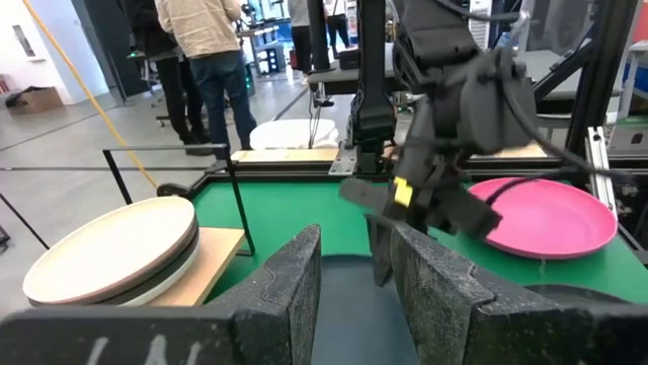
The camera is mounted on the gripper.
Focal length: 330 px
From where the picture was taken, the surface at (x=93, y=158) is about 134.4 in away.
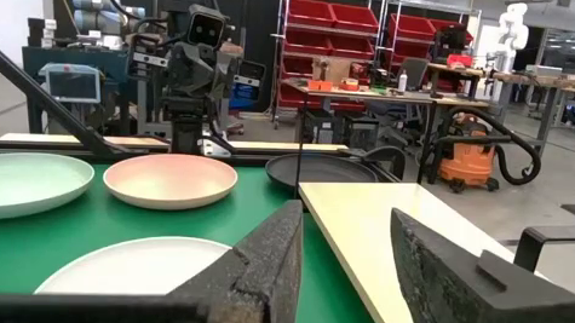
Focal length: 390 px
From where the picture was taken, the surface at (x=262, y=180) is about 26.0 in away.
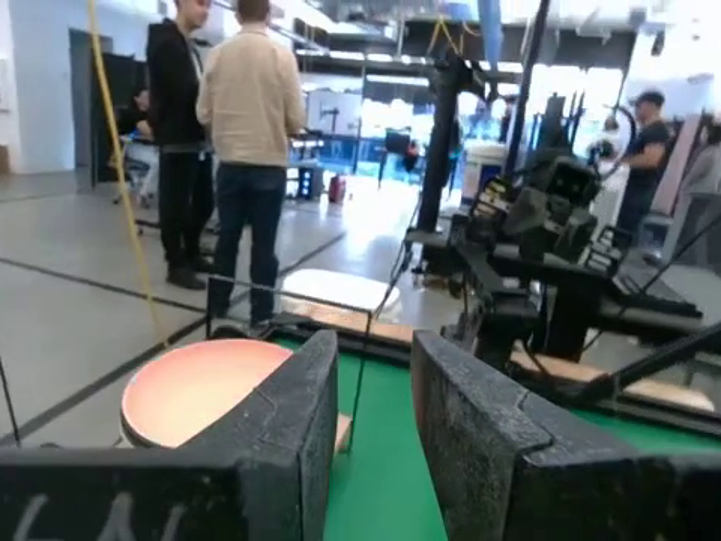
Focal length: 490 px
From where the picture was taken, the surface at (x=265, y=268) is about 110.9 in away.
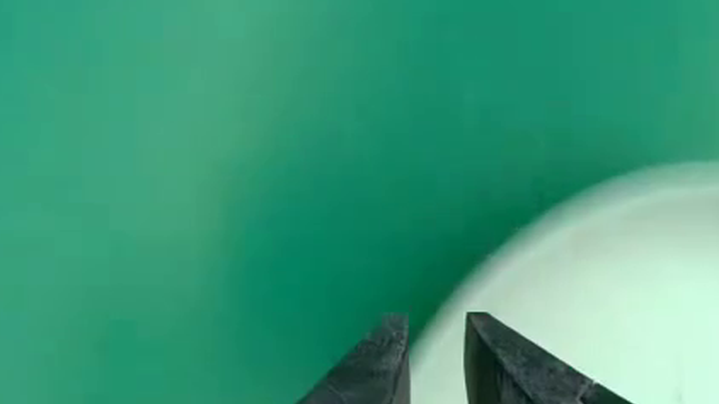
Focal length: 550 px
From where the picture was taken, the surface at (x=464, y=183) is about 7.0 in away.
